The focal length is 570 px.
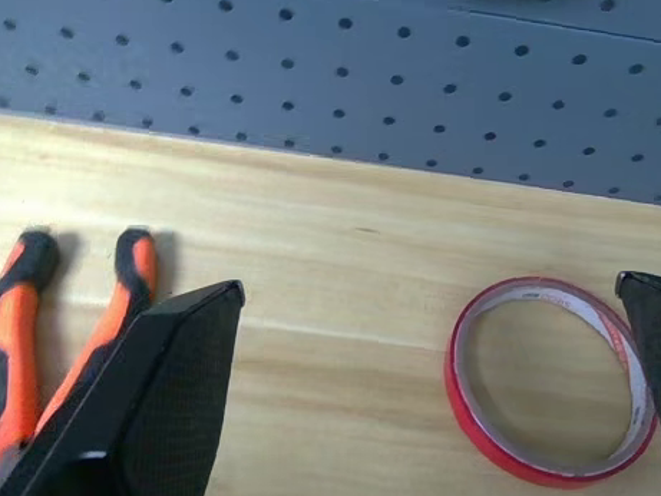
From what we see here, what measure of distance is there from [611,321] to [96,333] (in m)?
0.213

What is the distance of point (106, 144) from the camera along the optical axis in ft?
0.962

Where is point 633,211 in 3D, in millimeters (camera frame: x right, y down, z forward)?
(157, -19, 283)

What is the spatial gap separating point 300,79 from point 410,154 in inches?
2.63

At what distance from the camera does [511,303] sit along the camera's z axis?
248 millimetres

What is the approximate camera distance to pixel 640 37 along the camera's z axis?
212 millimetres

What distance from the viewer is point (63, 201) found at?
27.2 cm

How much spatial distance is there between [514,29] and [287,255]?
0.439 feet

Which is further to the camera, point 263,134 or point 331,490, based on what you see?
point 263,134

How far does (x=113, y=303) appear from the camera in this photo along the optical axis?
231mm

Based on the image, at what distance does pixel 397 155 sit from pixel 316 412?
0.437 feet

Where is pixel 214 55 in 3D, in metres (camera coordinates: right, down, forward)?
(-0.050, -0.083, 0.247)

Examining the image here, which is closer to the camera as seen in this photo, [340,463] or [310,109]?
[340,463]

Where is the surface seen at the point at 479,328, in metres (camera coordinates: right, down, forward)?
(0.064, 0.035, 0.240)

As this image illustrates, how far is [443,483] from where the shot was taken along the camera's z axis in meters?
0.203

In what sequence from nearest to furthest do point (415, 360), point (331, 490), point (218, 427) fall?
1. point (218, 427)
2. point (331, 490)
3. point (415, 360)

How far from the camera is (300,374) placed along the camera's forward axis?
0.741 feet

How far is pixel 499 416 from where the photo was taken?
8.58 inches

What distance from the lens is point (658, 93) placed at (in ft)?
0.759

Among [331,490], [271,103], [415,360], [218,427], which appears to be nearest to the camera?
[218,427]

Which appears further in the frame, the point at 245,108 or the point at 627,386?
the point at 245,108

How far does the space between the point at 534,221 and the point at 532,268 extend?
2.9cm

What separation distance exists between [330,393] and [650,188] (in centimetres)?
19.3
